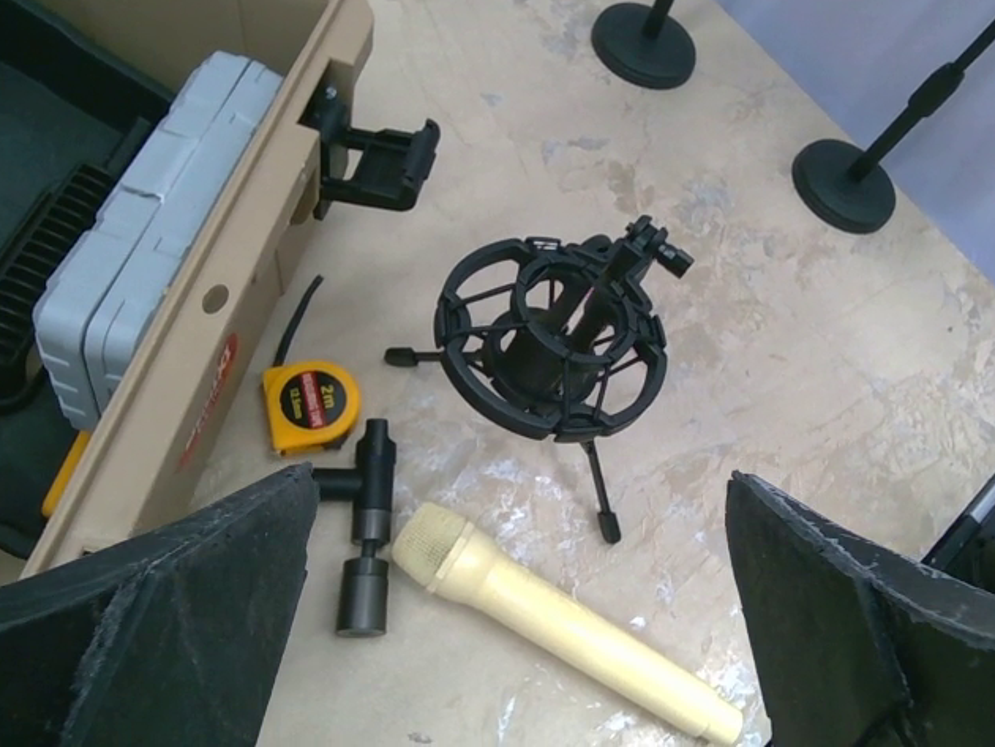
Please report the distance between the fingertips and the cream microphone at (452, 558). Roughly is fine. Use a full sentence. The Euclidean distance from the gripper fingertips to the cream microphone at (452, 558) is 0.25 metres.
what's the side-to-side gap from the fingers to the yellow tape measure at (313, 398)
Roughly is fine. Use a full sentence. The arm's lateral step to align the jaws with the yellow tape measure at (313, 398) is 0.14 metres left.
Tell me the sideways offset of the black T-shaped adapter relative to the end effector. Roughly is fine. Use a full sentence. The lateral shift required before the jaws line up with the black T-shaped adapter is 0.11 metres left.
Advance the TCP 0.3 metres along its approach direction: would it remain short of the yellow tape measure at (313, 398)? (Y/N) N
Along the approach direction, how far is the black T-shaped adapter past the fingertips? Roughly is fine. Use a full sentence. The along-axis distance from the fingertips to the black T-shaped adapter works out to 0.14 metres.
